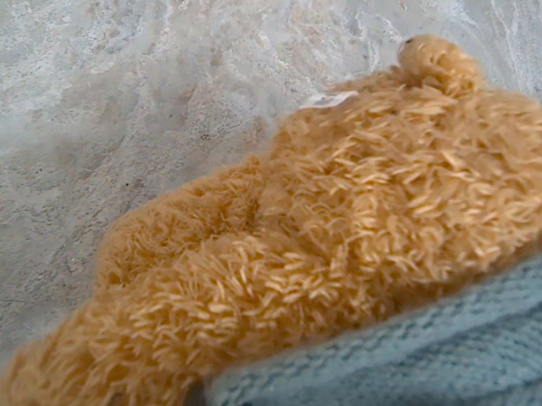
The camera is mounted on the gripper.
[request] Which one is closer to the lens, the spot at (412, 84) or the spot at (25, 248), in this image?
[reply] The spot at (412, 84)
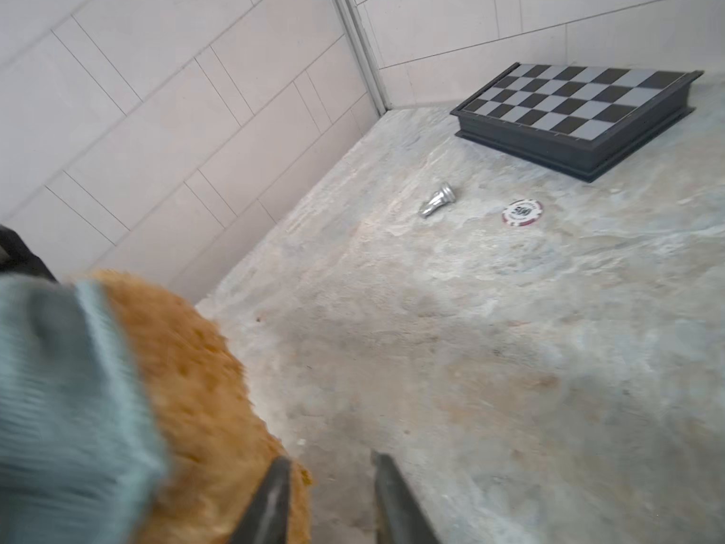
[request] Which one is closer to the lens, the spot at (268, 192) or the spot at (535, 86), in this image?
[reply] The spot at (535, 86)
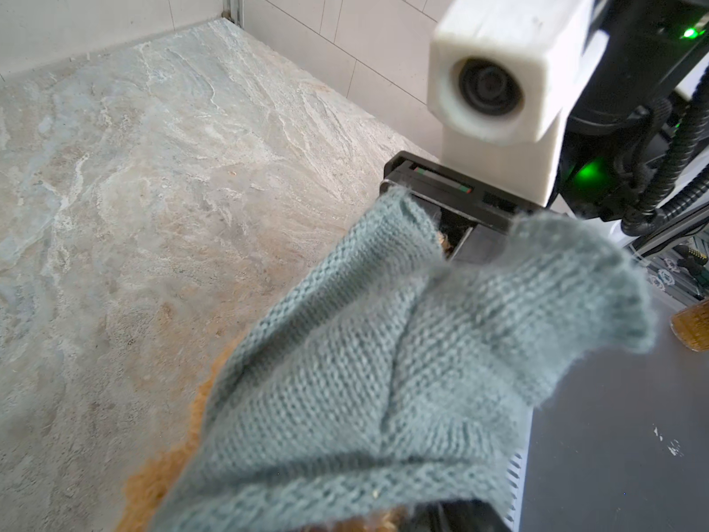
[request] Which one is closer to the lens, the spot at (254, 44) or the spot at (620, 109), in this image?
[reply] The spot at (620, 109)
